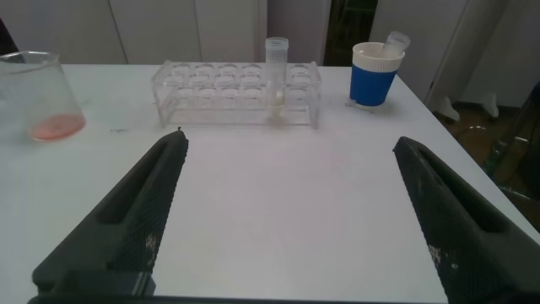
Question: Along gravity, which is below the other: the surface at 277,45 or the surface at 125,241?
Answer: surface at 277,45

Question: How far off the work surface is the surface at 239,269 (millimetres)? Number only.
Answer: 0

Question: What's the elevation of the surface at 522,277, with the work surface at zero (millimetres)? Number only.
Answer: 174

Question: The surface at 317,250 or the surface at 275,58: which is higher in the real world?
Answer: surface at 275,58

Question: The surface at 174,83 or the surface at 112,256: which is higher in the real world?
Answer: surface at 112,256

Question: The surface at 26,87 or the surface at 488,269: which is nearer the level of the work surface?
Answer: surface at 26,87

